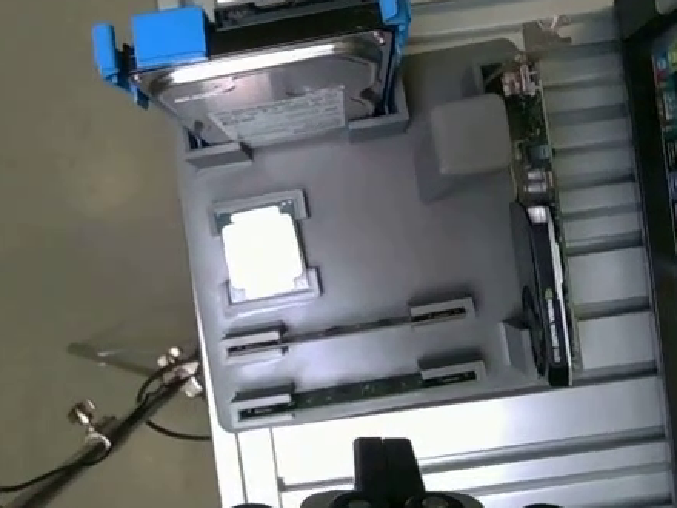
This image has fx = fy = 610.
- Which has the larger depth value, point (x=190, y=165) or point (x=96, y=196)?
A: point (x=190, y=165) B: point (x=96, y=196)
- B
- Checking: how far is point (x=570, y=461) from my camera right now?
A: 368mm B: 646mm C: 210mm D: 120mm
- A
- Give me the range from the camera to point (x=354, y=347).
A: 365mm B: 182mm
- A
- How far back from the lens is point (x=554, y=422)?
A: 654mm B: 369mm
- B
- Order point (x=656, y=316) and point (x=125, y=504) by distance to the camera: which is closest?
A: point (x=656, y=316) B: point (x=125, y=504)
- A
